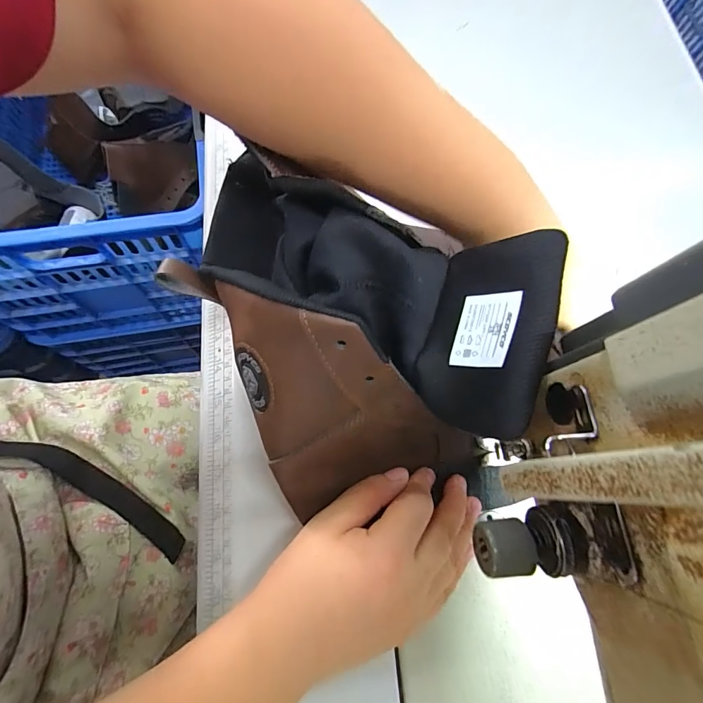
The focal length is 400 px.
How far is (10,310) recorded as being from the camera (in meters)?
0.591

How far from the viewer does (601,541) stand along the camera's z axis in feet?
0.456

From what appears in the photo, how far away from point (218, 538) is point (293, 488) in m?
0.080

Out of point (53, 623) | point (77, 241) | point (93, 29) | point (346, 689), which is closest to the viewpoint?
point (93, 29)

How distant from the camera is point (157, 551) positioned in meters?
0.393

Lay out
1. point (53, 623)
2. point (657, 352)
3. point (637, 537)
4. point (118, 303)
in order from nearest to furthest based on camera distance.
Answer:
point (657, 352)
point (637, 537)
point (53, 623)
point (118, 303)

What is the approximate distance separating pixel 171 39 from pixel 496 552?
245mm

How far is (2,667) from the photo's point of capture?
0.958ft

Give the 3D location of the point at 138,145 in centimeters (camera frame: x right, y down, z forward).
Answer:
(-33.6, -32.6, 62.0)

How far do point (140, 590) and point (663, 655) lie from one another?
40.9 cm

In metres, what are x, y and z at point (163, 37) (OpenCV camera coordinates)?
(-0.080, -0.134, 0.167)

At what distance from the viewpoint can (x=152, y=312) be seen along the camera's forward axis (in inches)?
26.97

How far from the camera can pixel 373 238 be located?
19.7 centimetres

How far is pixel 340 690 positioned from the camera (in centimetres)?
23.7

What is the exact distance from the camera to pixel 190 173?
67.6 centimetres

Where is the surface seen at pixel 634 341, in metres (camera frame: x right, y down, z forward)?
(0.076, -0.003, 0.108)

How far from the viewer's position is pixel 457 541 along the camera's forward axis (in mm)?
243

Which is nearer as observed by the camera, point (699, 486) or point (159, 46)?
point (699, 486)

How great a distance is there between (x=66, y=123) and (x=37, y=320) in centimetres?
35.0

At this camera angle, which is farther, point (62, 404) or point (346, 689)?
point (62, 404)

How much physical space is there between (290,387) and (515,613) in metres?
0.215

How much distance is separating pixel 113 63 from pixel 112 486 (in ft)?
1.207

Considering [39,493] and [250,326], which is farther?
[39,493]
